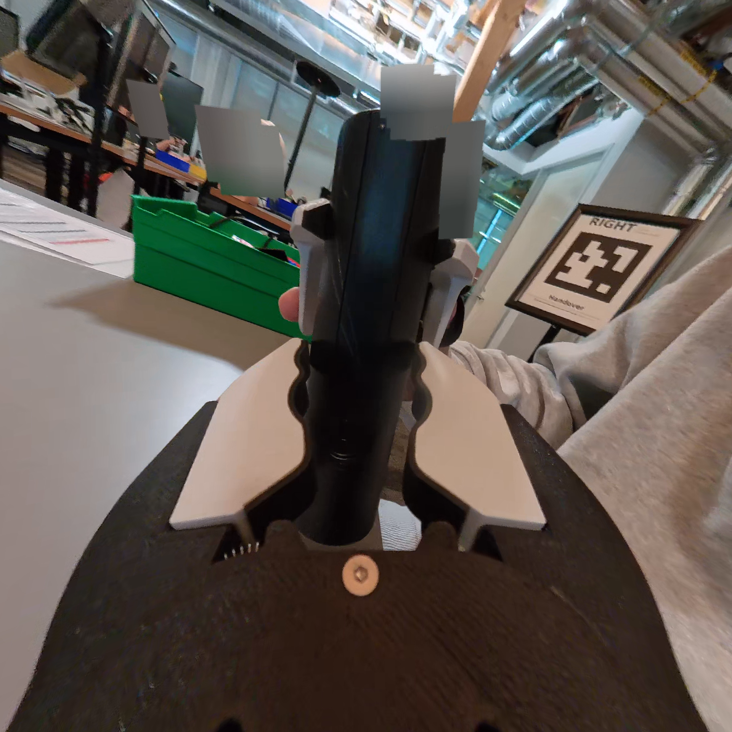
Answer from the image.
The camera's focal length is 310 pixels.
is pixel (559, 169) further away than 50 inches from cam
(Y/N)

Y

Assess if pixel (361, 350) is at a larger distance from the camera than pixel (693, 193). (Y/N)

N

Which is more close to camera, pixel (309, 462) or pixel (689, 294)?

pixel (309, 462)

